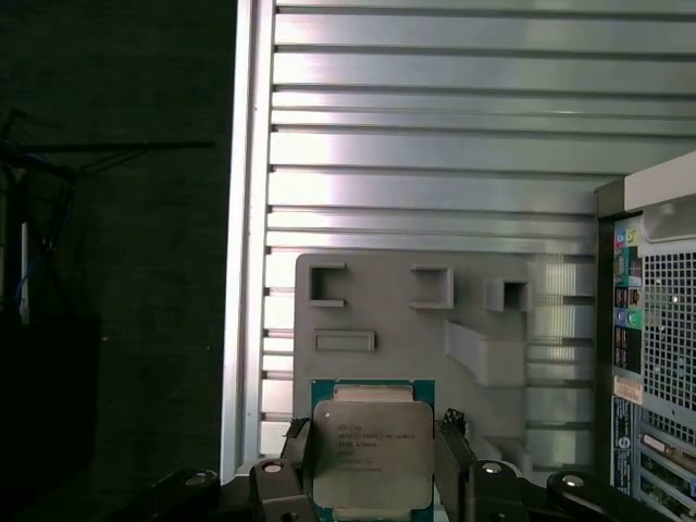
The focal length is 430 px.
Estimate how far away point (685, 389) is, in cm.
30.4
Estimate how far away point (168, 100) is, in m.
1.276
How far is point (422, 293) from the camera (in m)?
0.405
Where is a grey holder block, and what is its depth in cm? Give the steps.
Location: (496, 363)
Endpoints: (477, 381), (489, 338)
Apparent size = sqrt((489 - 477)^2 + (381 - 338)^2) = 45 px
Real size ≈ 2.9 cm
Depth = focal length * real size / apparent size = 430 * 2.9 / 45 = 27.7 cm
